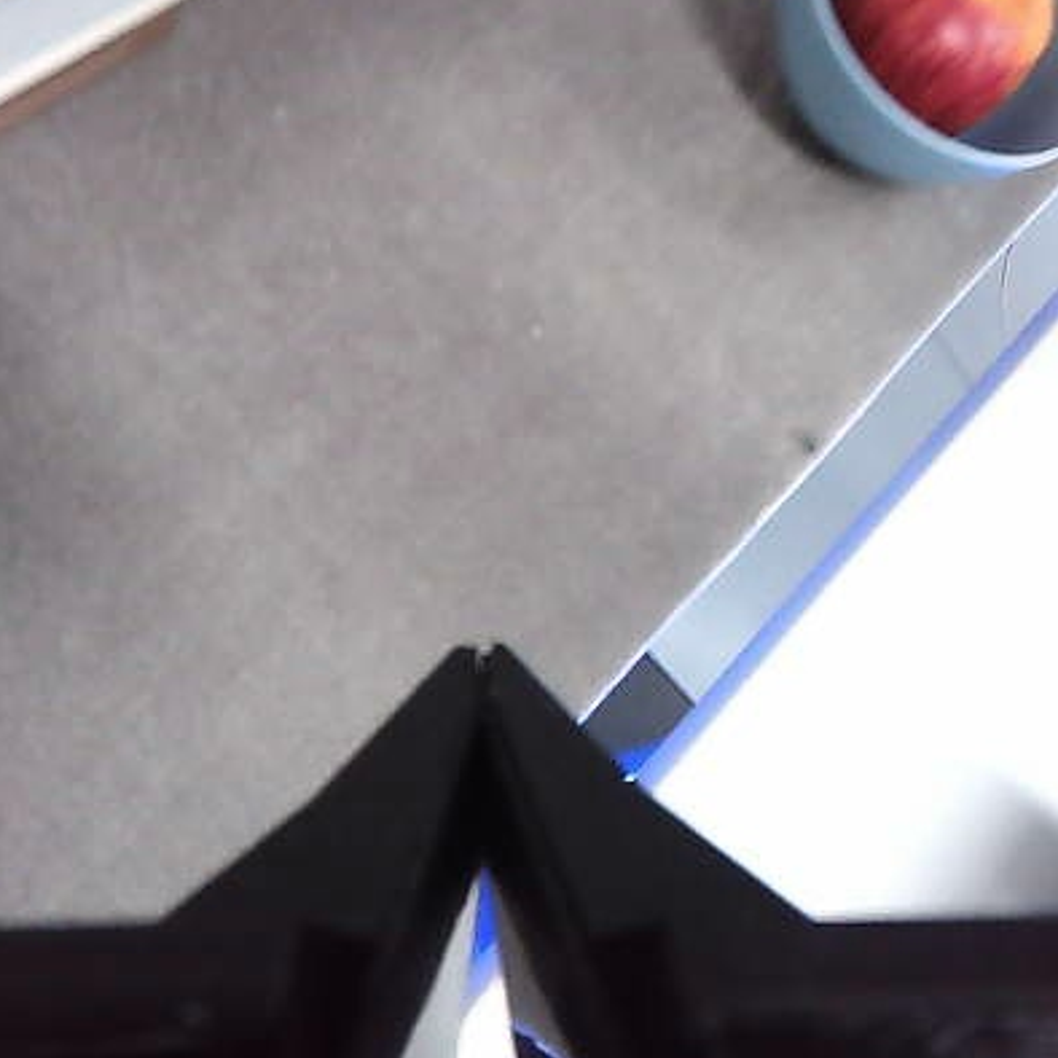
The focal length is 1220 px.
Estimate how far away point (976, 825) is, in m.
0.381
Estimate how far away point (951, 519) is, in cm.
41.0
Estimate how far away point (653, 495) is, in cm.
37.8
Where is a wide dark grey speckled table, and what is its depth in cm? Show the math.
Pixel: (218, 463)
Opposite edges: (181, 28), (621, 664)
Size in the image = sqrt((621 - 181)^2 + (664 - 28)^2) = 773 px
True size: about 23.2 cm
Distance from the camera = focal length * true size / size in the image = 1220 * 23.2 / 773 = 36.6 cm
